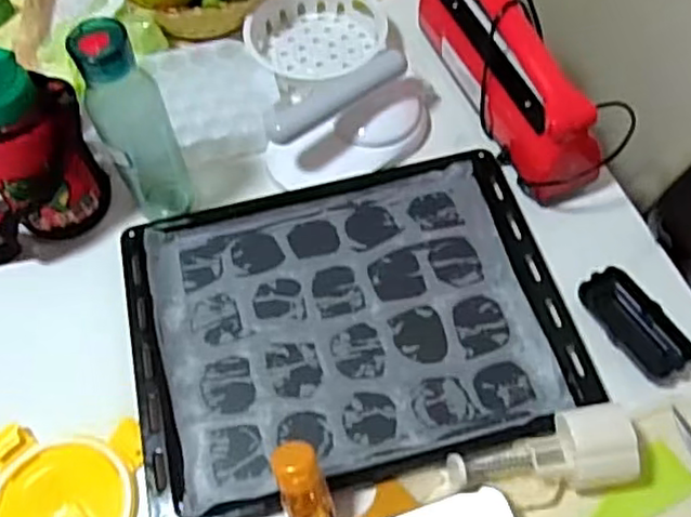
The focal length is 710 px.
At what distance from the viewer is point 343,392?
25.33 inches

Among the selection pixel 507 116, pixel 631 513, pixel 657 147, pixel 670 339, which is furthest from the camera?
pixel 657 147

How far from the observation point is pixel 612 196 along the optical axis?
73.9 centimetres

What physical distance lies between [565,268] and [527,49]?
214mm

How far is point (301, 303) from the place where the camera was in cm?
68.9

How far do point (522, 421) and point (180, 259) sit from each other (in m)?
0.361

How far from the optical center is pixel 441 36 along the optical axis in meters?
0.819

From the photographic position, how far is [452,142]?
802mm

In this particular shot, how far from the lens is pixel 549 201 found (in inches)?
29.00

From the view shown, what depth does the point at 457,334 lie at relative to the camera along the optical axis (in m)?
0.665

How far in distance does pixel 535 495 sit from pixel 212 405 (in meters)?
0.286

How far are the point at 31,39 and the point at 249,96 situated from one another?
0.917ft

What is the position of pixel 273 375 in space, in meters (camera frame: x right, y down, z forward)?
(-0.065, 0.107, 0.652)

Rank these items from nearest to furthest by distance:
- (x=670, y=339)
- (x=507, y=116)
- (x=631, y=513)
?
(x=631, y=513), (x=670, y=339), (x=507, y=116)

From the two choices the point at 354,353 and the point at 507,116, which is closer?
the point at 354,353

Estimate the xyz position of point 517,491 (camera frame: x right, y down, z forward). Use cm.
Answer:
(14.0, 19.0, 58.3)

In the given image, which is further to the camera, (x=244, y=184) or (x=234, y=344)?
(x=244, y=184)

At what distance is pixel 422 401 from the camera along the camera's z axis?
0.634 m

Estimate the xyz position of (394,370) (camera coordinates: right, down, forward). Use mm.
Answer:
(45, 102, 652)

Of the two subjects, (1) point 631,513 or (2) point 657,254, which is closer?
(1) point 631,513

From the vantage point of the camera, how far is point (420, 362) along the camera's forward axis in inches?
25.72

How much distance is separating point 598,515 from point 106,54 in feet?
1.787

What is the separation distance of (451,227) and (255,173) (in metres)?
0.216
